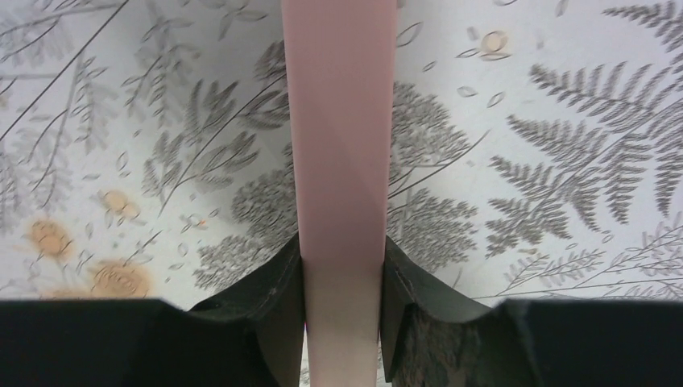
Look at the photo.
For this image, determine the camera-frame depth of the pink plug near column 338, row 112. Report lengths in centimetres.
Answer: It's 9.3 centimetres away.
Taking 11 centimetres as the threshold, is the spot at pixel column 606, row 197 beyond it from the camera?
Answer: yes
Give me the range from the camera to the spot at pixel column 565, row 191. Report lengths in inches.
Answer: The depth is 6.2 inches.
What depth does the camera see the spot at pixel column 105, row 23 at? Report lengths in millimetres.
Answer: The spot at pixel column 105, row 23 sits about 126 millimetres away.
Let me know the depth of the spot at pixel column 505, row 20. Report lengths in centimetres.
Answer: 12.4 centimetres.
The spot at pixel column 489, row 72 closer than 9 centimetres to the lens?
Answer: no
